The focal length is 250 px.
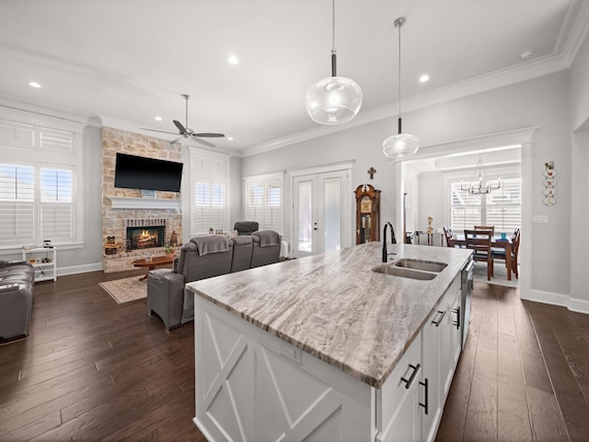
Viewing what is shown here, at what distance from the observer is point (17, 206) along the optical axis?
4645 mm

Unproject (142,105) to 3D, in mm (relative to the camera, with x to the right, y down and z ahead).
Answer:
(-2933, -2227, 4824)

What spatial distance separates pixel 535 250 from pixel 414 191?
405 centimetres

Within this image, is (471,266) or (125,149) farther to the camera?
(125,149)

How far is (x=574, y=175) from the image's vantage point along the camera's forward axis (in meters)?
3.05

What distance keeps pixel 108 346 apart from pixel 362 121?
5.31 meters

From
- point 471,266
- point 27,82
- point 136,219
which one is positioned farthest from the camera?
point 136,219

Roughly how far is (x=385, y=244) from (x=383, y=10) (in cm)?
238

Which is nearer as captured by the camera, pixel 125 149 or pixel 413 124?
pixel 413 124

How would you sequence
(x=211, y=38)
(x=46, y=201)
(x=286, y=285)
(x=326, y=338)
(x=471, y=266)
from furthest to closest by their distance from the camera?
1. (x=46, y=201)
2. (x=211, y=38)
3. (x=471, y=266)
4. (x=286, y=285)
5. (x=326, y=338)

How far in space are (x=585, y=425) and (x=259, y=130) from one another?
6.48 metres

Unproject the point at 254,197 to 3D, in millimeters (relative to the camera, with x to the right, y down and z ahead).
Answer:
(-1247, -721, 7681)

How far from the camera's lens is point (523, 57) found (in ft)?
10.4

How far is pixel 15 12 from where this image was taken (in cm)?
263

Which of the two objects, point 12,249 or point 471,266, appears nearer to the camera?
point 471,266

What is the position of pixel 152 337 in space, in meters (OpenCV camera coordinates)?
(-1.48, 1.21, 2.59)

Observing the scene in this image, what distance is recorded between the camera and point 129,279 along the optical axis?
4.80 m

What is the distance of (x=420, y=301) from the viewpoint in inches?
47.7

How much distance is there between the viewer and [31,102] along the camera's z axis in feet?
15.3

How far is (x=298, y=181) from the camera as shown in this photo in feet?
21.0

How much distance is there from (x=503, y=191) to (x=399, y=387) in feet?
24.4

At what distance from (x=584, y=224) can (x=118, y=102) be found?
7.49 metres

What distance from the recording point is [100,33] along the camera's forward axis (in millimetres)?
2906
